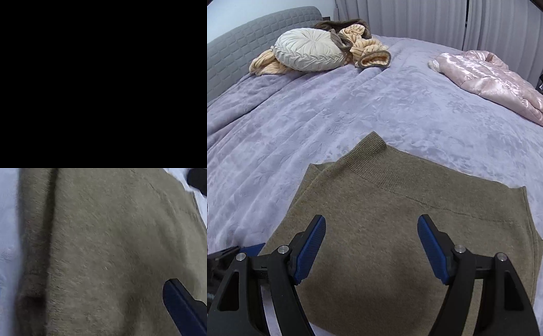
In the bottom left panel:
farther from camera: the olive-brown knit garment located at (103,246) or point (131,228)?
Point (131,228) is further.
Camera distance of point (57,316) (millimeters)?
Point (57,316) sits about 98 millimeters away.
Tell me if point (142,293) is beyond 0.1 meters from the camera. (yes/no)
yes
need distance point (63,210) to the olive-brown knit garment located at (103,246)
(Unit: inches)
Looks like 1.6 inches.
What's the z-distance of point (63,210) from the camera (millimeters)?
Looks like 120 millimeters.
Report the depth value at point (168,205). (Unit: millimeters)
Point (168,205) sits about 277 millimeters away.
